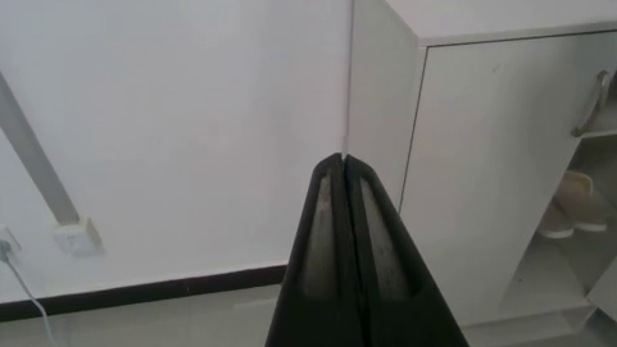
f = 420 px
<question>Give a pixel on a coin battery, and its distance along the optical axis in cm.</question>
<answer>I can't spot any coin battery.</answer>
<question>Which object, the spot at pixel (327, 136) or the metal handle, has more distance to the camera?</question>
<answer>I think the spot at pixel (327, 136).</answer>
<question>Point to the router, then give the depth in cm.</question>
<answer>This image doesn't seem to have a router in it.</answer>
